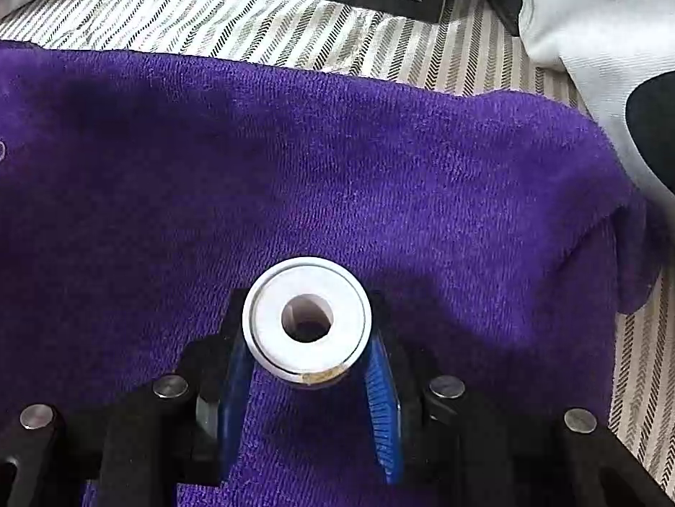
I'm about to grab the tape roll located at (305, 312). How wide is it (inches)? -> Approx. 1.2 in
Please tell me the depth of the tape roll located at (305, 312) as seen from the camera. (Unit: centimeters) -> Approx. 10.3 cm
